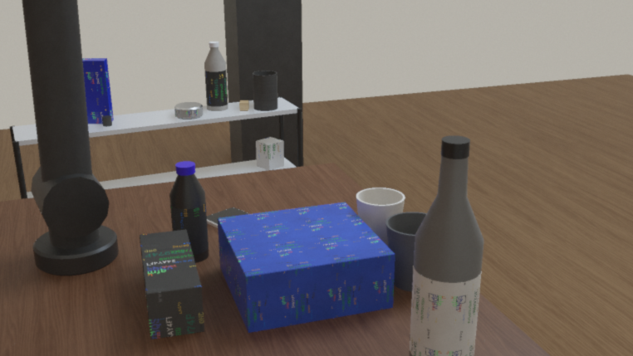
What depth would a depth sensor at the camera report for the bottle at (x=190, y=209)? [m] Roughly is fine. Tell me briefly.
1.13 meters or so.
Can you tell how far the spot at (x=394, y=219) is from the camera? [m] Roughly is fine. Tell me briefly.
Around 1.10 meters.
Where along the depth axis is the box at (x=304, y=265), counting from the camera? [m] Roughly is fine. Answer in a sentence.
I'd estimate 0.97 meters.
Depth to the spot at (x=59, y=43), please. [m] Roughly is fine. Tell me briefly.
About 1.03 meters.
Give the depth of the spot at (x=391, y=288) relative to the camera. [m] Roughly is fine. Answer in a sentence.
It's roughly 1.02 meters from the lens.
